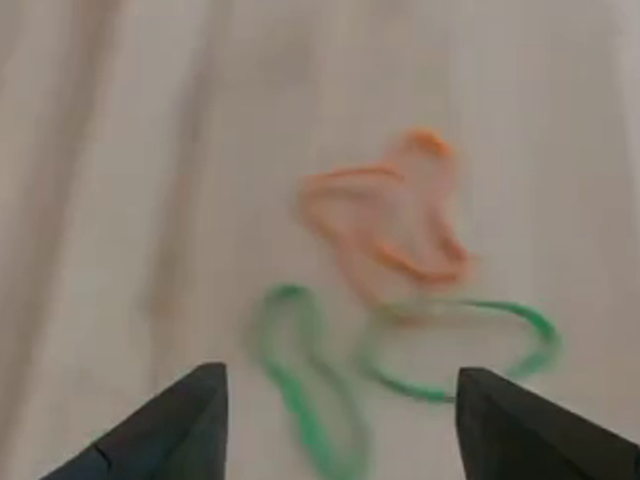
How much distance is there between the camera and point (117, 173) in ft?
0.87

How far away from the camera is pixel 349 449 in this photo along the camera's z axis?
0.22m

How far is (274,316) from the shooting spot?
241 mm

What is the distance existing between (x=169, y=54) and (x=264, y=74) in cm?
4.5

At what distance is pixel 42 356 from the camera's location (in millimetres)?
228

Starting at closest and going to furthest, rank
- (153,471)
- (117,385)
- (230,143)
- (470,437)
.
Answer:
1. (153,471)
2. (470,437)
3. (117,385)
4. (230,143)

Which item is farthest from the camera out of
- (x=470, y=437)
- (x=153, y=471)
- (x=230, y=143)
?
(x=230, y=143)

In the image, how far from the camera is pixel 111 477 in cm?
6.3

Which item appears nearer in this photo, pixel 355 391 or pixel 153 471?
pixel 153 471

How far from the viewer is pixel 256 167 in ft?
0.89

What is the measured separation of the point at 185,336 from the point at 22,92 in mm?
137

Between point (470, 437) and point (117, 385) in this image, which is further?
point (117, 385)

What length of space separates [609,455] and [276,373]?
16.6 cm

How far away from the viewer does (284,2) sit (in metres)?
0.31

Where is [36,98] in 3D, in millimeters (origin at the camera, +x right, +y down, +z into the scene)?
(-125, -62, 279)

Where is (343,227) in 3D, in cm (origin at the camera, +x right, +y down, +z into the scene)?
(0.9, -0.5, 26.0)

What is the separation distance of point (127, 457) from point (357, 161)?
217 mm

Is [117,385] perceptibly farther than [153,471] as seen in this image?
Yes

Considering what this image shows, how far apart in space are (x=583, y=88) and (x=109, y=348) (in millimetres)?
234

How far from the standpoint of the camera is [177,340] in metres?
0.23

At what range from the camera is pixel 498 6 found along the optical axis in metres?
0.32

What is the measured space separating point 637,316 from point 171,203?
188 millimetres

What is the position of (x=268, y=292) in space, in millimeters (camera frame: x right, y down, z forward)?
(-20, 20, 245)
